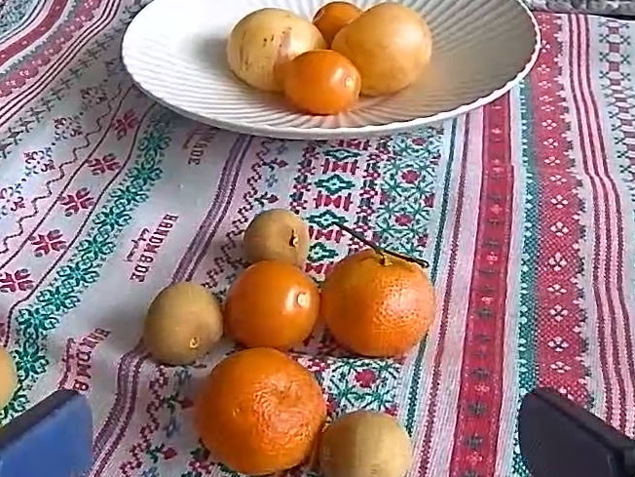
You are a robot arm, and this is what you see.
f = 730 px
> Pushing the stemmed mandarin @ 377,300 in a straight line until it touches the orange tomato @ 273,305: which way does the stemmed mandarin @ 377,300 travel in the camera's view, left or right?
A: left
B: right
A
> Swinging the camera left or right: which one points it more away from the ribbed white plate @ 175,55?
A: right
B: left
A
> If the robot visits the stemmed mandarin @ 377,300 first and then the orange tomato @ 273,305, which way does it travel between them, left or right?
A: left
B: right
A
